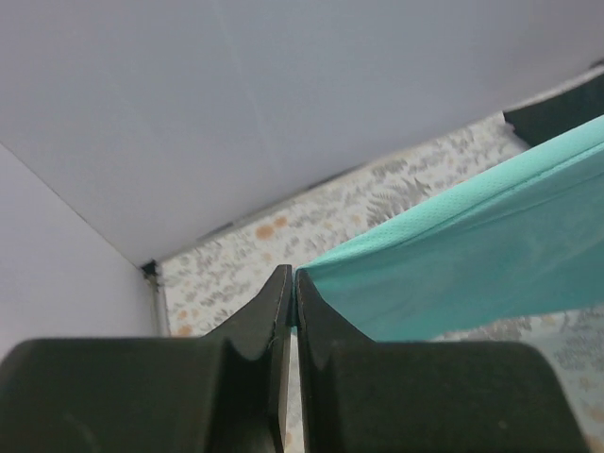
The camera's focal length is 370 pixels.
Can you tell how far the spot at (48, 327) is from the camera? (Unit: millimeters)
483 millimeters.
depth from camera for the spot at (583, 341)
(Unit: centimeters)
52 centimeters.
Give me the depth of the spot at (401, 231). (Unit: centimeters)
15 centimeters.
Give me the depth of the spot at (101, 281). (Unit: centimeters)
66 centimeters.
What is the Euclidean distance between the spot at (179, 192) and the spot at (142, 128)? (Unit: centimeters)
15 centimeters.
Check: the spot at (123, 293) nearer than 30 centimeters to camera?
No.
